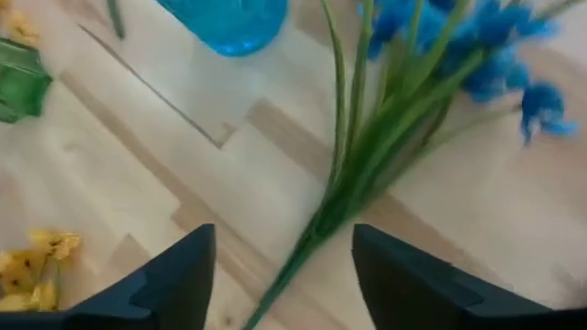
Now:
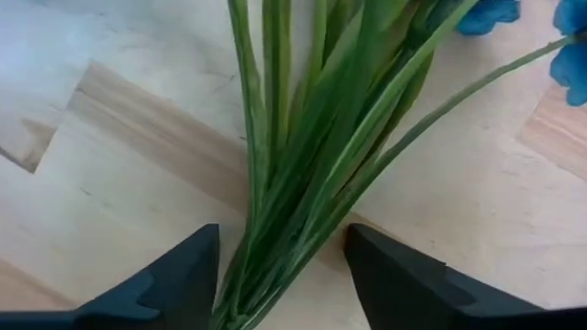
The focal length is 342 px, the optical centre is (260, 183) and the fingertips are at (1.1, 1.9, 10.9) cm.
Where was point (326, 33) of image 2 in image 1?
[385, 93]
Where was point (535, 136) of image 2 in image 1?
[517, 166]
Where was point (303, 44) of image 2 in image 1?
[375, 99]
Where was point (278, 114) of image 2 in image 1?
[353, 134]
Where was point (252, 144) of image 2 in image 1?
[336, 149]
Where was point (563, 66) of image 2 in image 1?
[523, 125]
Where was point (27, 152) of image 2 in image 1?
[219, 138]
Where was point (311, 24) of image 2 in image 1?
[377, 87]
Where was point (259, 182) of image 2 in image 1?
[336, 170]
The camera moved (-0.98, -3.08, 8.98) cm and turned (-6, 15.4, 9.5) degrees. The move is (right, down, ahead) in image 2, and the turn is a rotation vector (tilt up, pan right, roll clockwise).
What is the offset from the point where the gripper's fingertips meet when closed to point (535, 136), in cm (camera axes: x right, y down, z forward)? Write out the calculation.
In image 1: (517, 166)
Lens distortion: small
Corrected for the turn = (517, 166) rotated by (6, -15.4, -9.5) degrees = (390, 105)
Shift in x = 390 - 535 = -145 px
Pixels from centre = 390 - 260 = 130 px
Depth = (focal length * move right - pixels from centre * move ahead) / shift = (342 * (-0.98) - 130 * 8.98) / (-145) = (-335.16 - 1167.4) / (-145) = -1502.56 / (-145) = 10.4 cm
Right of the camera = (x - centre x) * depth / focal length = (535 - 260) * 10.4 / 342 = 8.4 cm
Down from the camera = (y - centre y) * depth / focal length = (136 - 183) * 10.4 / 342 = -1.4 cm
Offset = (right, down, depth) - fingertips = (8.4, -1.4, 10.4) - (1.1, 1.9, 10.9) = (7.3, -3.3, -0.5) cm
Between the fingers? no
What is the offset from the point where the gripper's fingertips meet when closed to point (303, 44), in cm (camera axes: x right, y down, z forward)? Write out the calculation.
In image 1: (375, 99)
Lens distortion: small
Corrected for the turn = (375, 99) rotated by (6, -15.4, -9.5) degrees = (264, 54)
Shift in x = 264 - 303 = -39 px
Pixels from centre = 264 - 260 = 4 px
Depth = (focal length * move right - pixels from centre * move ahead) / shift = (342 * (-0.98) - 4 * 8.98) / (-39) = (-335.16 - 35.92) / (-39) = -371.08 / (-39) = 9.5 cm
Right of the camera = (x - centre x) * depth / focal length = (303 - 260) * 9.5 / 342 = 1.2 cm
Down from the camera = (y - centre y) * depth / focal length = (44 - 183) * 9.5 / 342 = -3.9 cm
Offset = (right, down, depth) - fingertips = (1.2, -3.9, 9.5) - (1.1, 1.9, 10.9) = (0.1, -5.8, -1.4) cm
Between the fingers? no
